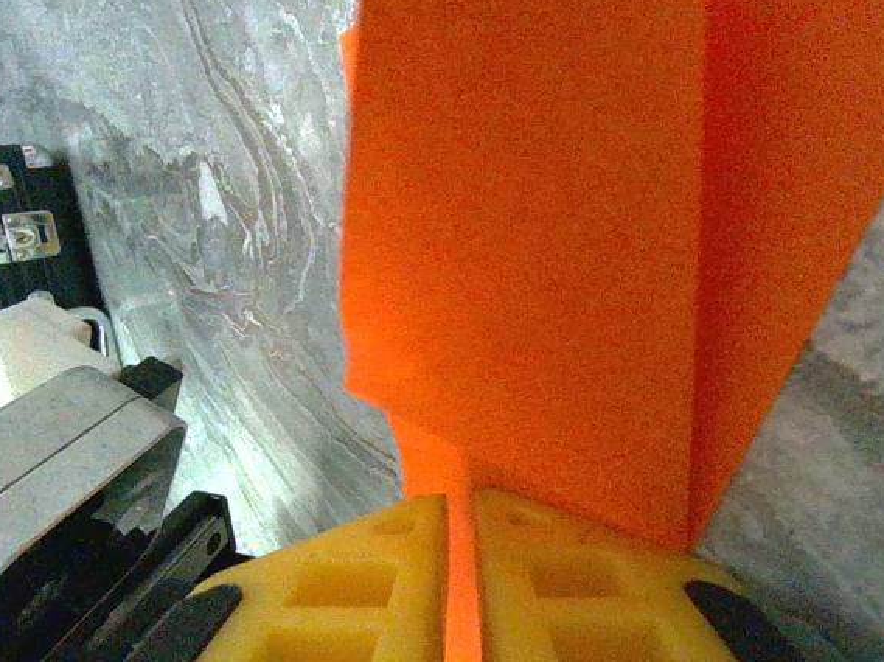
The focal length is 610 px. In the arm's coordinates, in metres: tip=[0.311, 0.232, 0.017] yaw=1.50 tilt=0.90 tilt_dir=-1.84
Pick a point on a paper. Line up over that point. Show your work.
Paper: pixel (581, 196)
Spot straight below the gripper: (470, 517)
Gap right in the image ≈ 0.017 m
Gap up in the image ≈ 0.051 m
Image right, in the arm's axes = (cos(yaw), sin(yaw)) = (cos(1.50), sin(1.50)) = (0.071, 0.997)
Image up, in the arm's axes = (-sin(yaw), cos(yaw)) = (-0.997, 0.071)
Move = gap right × image right + gap up × image up = 0.017 × (0.071, 0.997) + 0.051 × (-0.997, 0.071) = (-0.050, 0.021) m
New position = tip + move = (0.311, 0.232) + (-0.050, 0.021) = (0.261, 0.253) m
Length of the move = √((-0.050)² + 0.021²) = 0.054 m
Lined up before the move (within 0.02 m)? 0.054 ≥ 0.02, so no
